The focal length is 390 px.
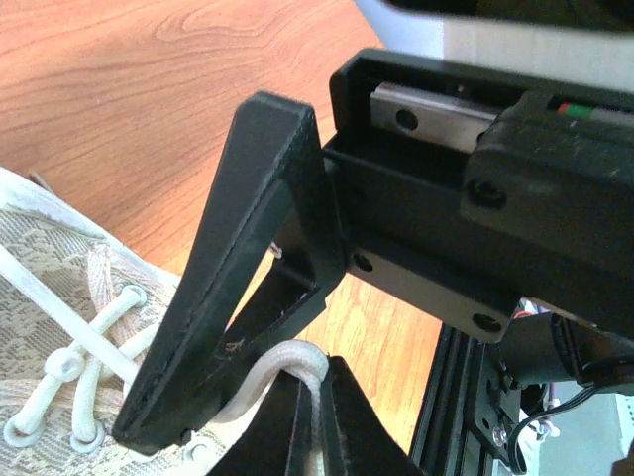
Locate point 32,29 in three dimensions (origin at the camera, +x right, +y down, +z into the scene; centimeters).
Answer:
(-14.3, -10.7, 19.6)

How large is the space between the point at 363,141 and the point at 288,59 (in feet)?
0.900

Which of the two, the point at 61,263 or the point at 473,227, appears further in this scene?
the point at 61,263

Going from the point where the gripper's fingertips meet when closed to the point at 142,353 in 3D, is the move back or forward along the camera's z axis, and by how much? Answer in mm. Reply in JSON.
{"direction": "forward", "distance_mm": 26}

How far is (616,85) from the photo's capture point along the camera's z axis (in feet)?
0.231

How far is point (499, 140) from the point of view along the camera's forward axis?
6.4cm

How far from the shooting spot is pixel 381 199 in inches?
4.03

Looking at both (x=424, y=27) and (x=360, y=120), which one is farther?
(x=424, y=27)

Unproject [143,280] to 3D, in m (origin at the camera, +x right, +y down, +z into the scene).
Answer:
(-0.059, 0.014, 0.134)

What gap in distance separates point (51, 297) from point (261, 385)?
76 mm

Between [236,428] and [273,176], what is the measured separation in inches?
4.95

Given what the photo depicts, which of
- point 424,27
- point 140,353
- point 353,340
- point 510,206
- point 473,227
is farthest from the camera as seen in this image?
point 424,27

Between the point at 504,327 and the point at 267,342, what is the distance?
2.42 inches

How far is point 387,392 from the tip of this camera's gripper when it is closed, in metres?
0.200

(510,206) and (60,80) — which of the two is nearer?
(510,206)

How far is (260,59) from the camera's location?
12.30 inches

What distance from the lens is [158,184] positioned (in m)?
0.213

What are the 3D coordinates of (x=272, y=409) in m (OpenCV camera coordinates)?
(-0.007, 0.030, 0.068)

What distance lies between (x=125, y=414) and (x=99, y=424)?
53 millimetres

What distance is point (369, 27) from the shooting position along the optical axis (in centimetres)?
48.2

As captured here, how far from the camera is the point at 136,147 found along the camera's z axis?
8.33 inches

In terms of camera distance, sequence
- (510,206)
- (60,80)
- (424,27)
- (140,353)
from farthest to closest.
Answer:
1. (424,27)
2. (60,80)
3. (140,353)
4. (510,206)

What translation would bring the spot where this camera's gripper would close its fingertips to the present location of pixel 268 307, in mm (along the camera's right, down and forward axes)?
(-13, -16, 11)

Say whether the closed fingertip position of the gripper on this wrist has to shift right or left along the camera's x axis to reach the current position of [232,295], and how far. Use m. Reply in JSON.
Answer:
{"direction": "left", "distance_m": 0.017}

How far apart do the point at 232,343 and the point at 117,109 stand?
17.6 cm

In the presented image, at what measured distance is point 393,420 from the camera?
0.268 m

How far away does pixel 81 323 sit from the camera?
0.377ft
